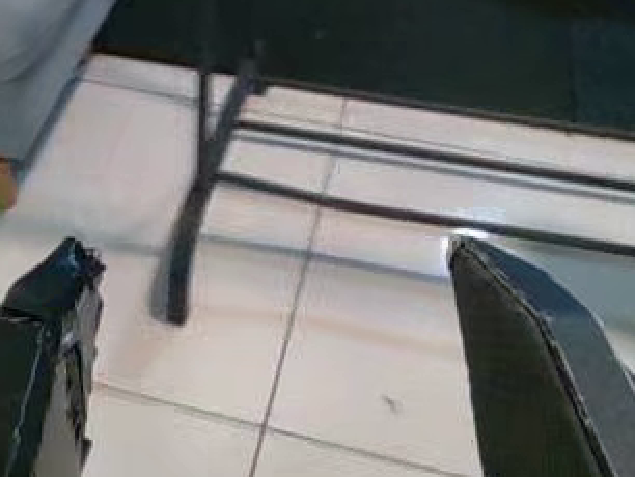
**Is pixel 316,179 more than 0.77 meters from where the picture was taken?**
yes

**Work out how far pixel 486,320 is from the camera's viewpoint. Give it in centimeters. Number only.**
10.1

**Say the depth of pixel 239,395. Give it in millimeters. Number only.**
924

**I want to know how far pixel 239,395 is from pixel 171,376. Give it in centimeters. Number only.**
7.8

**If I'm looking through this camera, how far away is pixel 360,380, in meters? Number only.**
0.953

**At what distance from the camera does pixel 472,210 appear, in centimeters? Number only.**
113.1

